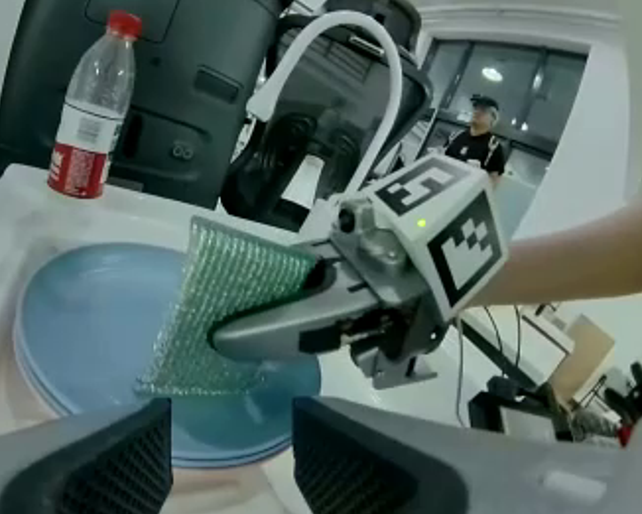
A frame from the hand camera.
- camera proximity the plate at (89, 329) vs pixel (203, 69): the plate at (89, 329)
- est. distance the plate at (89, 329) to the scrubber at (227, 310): 12 cm
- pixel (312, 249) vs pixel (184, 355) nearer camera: pixel (184, 355)
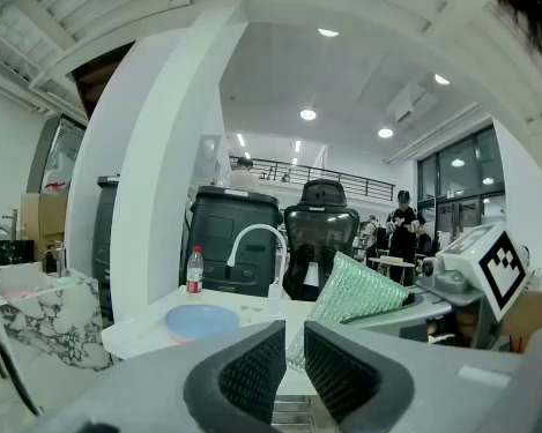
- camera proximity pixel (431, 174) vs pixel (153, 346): pixel (153, 346)
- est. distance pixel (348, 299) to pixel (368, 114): 654 cm
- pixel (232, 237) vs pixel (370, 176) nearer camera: pixel (232, 237)
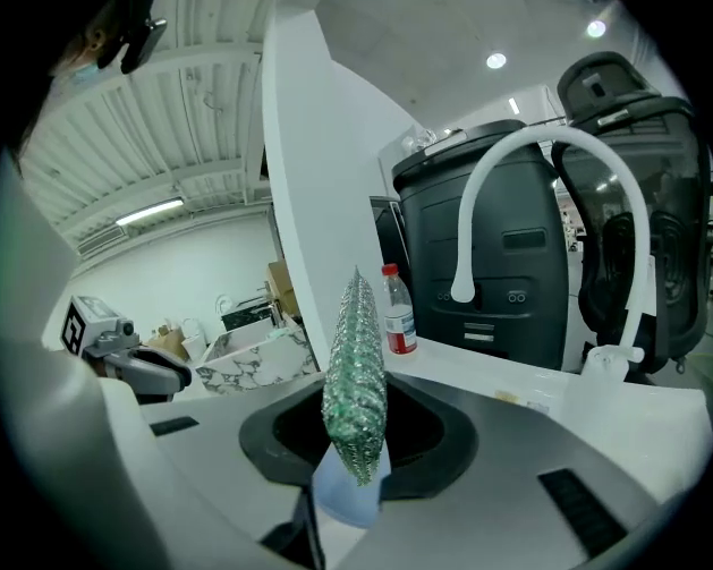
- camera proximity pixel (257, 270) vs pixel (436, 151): pixel (436, 151)
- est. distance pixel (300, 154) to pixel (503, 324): 75 cm
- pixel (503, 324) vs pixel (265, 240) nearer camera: pixel (503, 324)
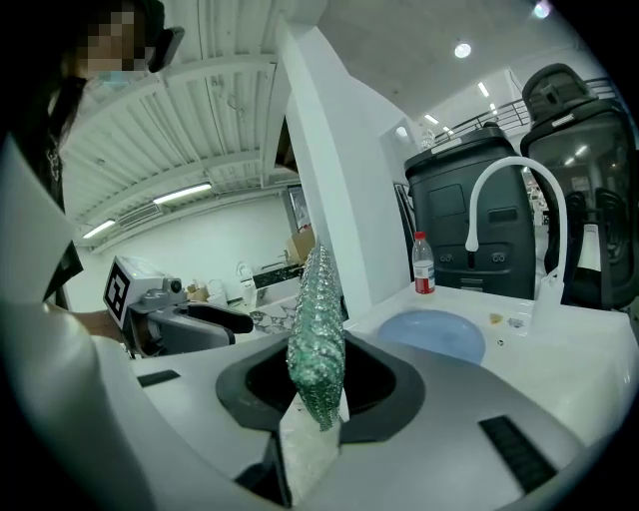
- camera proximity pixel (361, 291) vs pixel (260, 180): pixel (361, 291)
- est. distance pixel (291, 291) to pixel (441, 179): 117 cm
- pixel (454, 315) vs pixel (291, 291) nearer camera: pixel (454, 315)
